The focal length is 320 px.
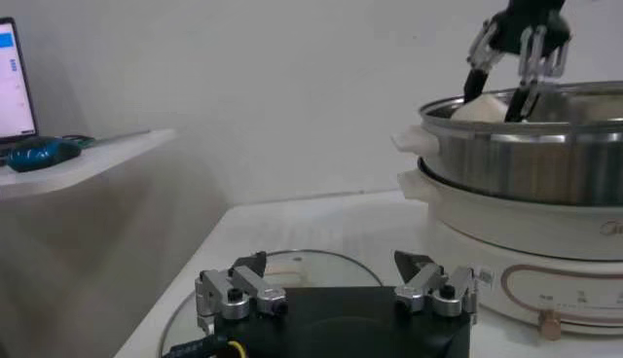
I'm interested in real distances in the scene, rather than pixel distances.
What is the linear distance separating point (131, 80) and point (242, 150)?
283 millimetres

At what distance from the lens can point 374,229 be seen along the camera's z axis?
586mm

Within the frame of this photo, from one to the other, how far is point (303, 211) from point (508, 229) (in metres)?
0.445

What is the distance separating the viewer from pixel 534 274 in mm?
306

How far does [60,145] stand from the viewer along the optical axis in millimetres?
432

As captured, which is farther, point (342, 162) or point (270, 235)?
point (342, 162)

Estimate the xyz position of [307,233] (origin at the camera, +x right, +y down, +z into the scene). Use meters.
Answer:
(-0.014, 0.097, 0.600)

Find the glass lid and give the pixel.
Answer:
(271, 268)

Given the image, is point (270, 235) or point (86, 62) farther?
point (86, 62)

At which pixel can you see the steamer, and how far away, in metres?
(526, 165), 0.277 metres

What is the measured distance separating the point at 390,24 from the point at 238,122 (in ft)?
1.239

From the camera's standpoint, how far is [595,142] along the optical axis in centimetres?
24.8

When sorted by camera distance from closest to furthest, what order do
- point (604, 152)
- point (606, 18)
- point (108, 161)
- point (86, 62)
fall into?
point (604, 152) < point (108, 161) < point (606, 18) < point (86, 62)

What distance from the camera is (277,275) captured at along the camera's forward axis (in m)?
0.376

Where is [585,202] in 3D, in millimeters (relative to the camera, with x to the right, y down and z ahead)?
(225, 17, 263)

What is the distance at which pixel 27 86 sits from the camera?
64.7cm

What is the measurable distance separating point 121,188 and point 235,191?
0.931 feet

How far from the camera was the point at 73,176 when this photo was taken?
37.6cm

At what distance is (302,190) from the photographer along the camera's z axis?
760 mm
